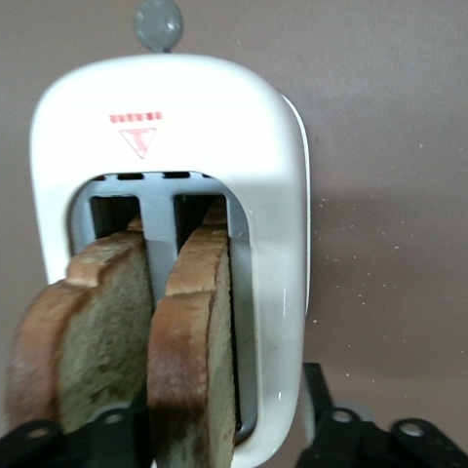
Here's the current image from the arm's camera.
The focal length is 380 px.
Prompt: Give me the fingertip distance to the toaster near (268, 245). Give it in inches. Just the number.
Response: 2.4

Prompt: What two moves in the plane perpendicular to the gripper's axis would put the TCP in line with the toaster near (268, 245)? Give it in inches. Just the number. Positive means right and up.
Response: [0.5, 2.3]

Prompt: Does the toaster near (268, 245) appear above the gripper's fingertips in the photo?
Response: yes

